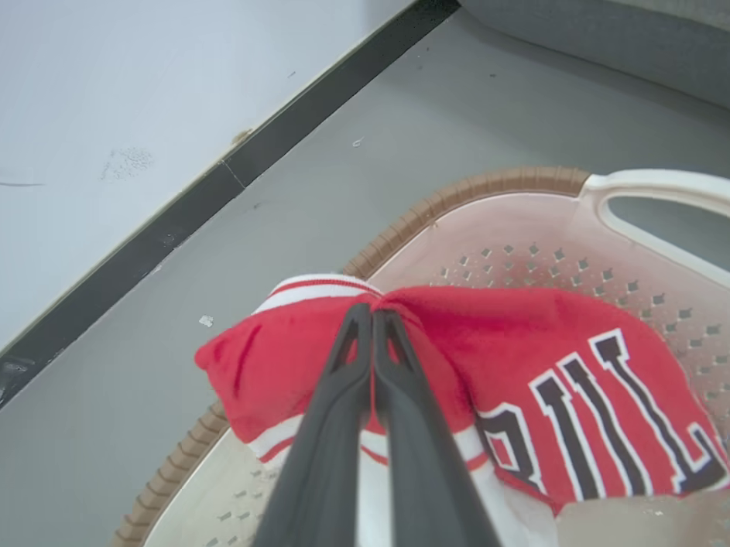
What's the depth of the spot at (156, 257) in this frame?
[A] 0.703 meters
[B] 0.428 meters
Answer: [B]
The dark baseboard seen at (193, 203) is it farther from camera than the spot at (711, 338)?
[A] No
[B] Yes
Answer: [B]
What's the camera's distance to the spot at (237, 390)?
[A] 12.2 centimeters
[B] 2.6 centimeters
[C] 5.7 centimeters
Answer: [A]
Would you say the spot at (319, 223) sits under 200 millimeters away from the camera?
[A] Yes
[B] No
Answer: [B]
